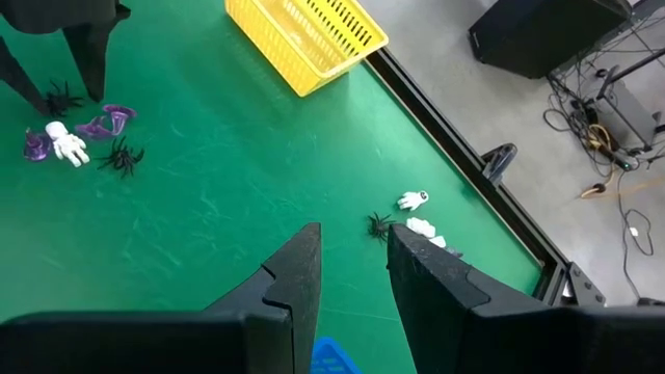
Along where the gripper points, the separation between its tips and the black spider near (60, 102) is 16.5 centimeters.
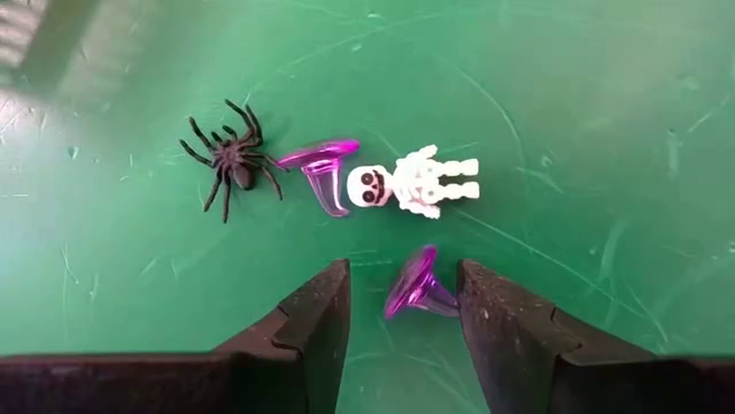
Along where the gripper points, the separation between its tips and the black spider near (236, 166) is 1.5 centimeters.
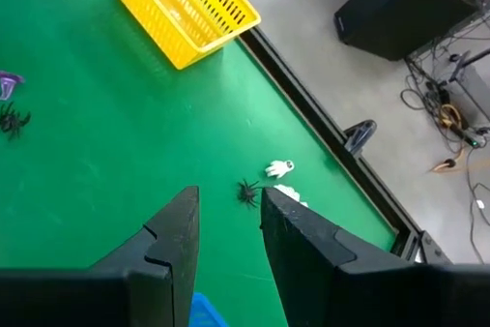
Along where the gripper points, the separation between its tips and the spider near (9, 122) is 15.3 centimeters.
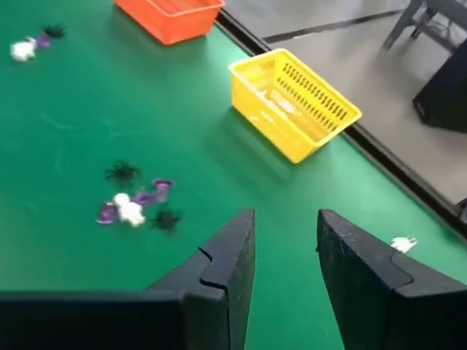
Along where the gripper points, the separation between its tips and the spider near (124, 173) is 20.6 centimeters.
